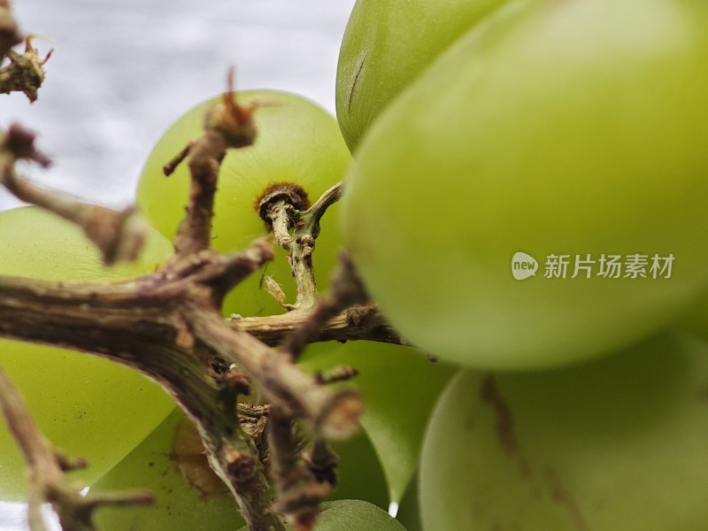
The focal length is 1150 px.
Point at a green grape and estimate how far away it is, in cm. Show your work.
Location: (247, 180)
Endpoints: (171, 237), (323, 110)
Size in the image = √((323 - 171)² + (237 - 110)²) = 198 px
Physical size ≈ 1.7 cm
Distance from the camera = focal length · physical size / size in the image = 1150 · 1.7 / 198 = 9.9 cm
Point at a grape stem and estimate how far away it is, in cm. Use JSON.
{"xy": [299, 237], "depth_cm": 9.0}
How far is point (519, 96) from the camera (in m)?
0.06
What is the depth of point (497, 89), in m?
0.06
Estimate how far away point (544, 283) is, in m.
0.06
